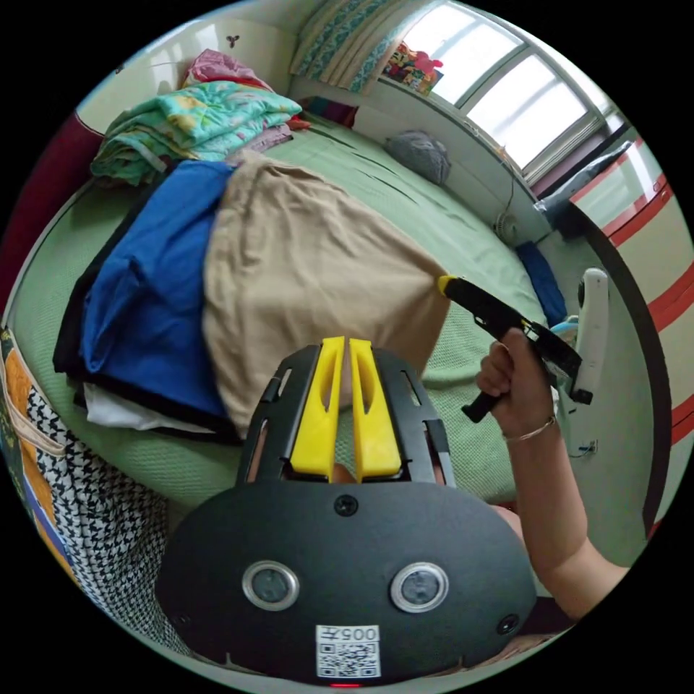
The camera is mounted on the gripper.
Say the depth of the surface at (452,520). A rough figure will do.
0.04 m
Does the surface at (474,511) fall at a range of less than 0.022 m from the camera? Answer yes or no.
No
